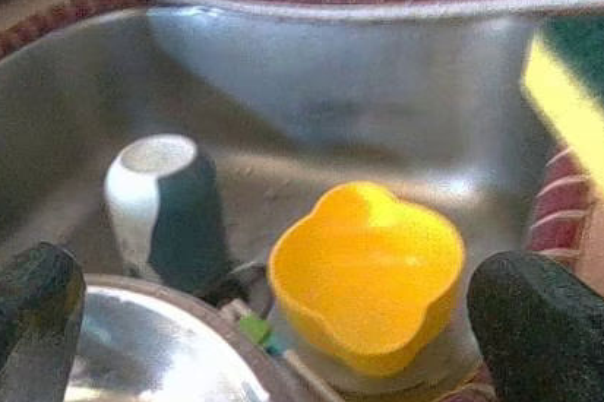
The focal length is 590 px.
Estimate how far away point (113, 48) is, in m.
0.489
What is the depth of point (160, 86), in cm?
49.9
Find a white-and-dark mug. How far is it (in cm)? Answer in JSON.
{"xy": [161, 208], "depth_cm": 38.4}
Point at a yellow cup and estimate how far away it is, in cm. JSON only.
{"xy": [366, 265], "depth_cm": 34.8}
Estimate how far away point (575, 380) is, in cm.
7.2
